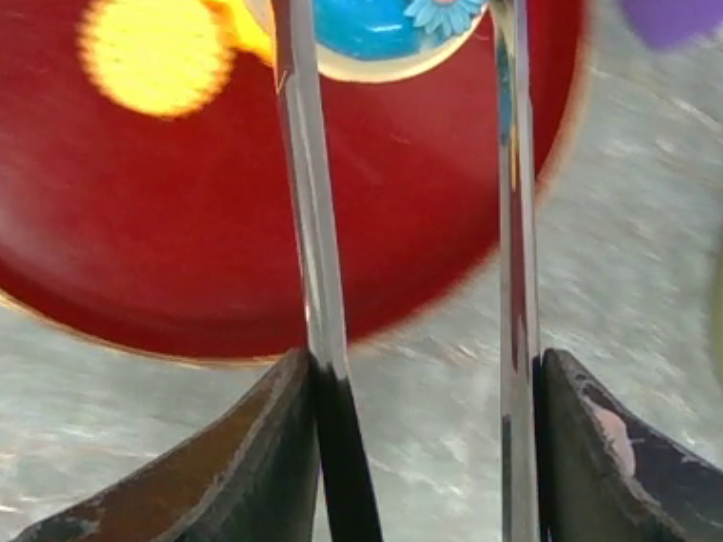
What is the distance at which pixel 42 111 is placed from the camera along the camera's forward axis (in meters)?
0.30

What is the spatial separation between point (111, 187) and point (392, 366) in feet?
0.45

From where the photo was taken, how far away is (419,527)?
1.207 ft

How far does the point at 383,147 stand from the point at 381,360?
0.09 meters

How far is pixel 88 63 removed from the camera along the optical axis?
1.018 ft

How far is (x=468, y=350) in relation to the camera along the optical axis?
1.226 ft

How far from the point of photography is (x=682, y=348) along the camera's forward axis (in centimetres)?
41.9

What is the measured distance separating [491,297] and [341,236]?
8.0 cm

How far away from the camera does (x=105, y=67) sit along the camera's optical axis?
0.30m

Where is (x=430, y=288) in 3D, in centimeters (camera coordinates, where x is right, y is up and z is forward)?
(3.0, -0.7, 34.4)

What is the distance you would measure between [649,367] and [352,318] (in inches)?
6.68

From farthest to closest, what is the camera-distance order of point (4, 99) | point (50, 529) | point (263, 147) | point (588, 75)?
point (588, 75), point (263, 147), point (4, 99), point (50, 529)

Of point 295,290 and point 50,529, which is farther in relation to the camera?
point 295,290

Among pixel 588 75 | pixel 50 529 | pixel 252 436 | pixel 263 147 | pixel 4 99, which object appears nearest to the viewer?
pixel 50 529

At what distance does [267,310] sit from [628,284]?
0.19 meters

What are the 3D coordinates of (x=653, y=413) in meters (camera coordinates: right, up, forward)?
(0.151, -0.074, 0.414)

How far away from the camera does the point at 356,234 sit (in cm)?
34.8

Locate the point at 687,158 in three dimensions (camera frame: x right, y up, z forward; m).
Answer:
(0.171, 0.059, 0.416)

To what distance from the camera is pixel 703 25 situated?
370 millimetres

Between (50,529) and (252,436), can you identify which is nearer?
(50,529)

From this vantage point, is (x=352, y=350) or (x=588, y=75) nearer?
(x=352, y=350)

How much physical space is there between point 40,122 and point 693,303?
31.9 centimetres

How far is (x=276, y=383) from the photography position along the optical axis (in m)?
0.12
